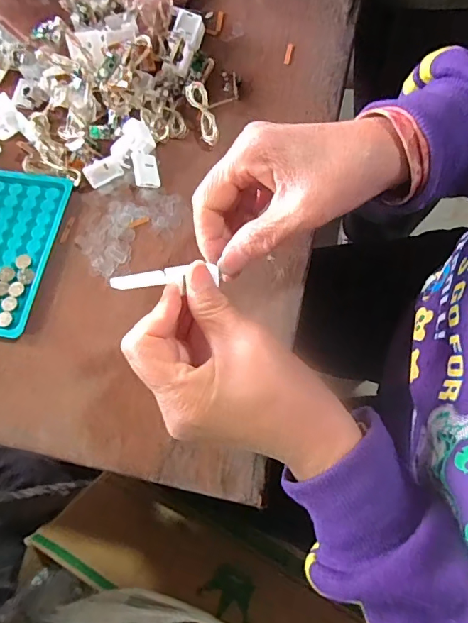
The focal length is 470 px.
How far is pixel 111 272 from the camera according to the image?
0.366 metres

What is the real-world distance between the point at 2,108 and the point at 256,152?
280mm

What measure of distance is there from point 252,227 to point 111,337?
15.4 cm

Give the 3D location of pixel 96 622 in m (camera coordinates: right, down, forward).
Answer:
(-0.127, 0.291, 0.468)

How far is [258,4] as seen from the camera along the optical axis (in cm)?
42.4

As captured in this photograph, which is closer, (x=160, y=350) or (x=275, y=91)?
(x=160, y=350)

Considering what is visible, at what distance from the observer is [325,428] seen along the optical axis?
0.235m

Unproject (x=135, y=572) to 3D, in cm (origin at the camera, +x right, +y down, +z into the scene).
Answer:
(-10.6, 28.5, 54.1)

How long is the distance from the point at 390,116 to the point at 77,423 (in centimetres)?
27.8

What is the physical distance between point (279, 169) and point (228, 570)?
0.508 meters

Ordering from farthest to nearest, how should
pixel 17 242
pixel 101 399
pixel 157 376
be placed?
pixel 17 242
pixel 101 399
pixel 157 376

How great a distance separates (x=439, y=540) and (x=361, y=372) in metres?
0.334

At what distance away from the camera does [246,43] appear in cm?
40.9

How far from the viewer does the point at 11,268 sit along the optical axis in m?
0.367

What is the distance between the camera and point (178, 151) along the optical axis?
15.19 inches

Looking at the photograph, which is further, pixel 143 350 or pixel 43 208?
pixel 43 208

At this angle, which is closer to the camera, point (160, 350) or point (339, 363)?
point (160, 350)

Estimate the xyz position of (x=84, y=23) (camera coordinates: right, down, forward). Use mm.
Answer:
(-127, -247, 399)

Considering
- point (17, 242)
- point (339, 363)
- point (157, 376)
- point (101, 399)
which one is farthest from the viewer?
point (339, 363)

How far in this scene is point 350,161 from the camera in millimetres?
232

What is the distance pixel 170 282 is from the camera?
247 millimetres

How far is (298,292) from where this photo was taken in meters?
0.338

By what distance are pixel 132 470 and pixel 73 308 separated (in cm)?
12.6
